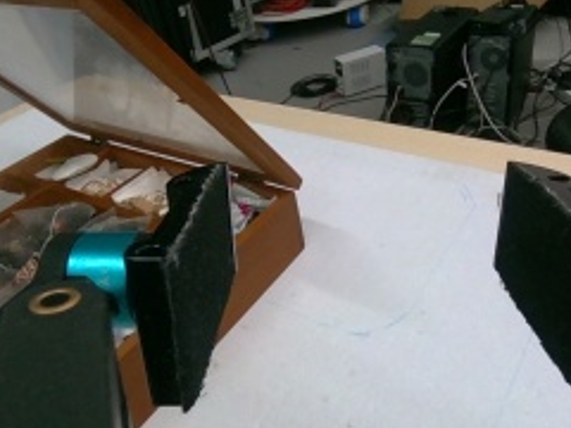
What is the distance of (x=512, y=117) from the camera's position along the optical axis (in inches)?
69.91

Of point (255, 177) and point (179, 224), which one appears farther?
point (255, 177)

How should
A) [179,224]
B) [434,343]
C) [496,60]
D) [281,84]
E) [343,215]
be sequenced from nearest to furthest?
1. [179,224]
2. [434,343]
3. [343,215]
4. [496,60]
5. [281,84]

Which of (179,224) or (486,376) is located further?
(486,376)

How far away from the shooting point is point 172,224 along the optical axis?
0.282 ft

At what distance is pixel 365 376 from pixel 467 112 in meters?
1.63

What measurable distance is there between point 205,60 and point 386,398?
2.40 meters

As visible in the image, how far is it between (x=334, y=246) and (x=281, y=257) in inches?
1.72

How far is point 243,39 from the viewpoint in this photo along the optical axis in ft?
9.00

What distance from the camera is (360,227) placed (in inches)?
15.57

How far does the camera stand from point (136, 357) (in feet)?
0.89

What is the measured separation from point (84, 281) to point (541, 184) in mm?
79

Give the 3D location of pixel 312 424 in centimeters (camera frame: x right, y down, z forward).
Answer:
(1.5, 11.2, 27.0)

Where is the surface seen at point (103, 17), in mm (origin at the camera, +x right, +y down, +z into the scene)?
(-76, -83, 227)

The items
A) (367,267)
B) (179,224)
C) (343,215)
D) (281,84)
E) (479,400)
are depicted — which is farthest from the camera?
(281,84)

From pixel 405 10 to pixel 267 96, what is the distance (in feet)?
2.82

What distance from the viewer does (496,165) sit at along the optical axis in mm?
456

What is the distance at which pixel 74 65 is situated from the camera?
0.30 metres

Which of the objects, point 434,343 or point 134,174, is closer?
point 434,343

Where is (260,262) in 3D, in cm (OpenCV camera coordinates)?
(-1.6, 3.2, 34.3)

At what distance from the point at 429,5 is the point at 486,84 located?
37.29 inches

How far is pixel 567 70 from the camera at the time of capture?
6.473ft

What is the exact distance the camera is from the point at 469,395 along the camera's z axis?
0.27 meters
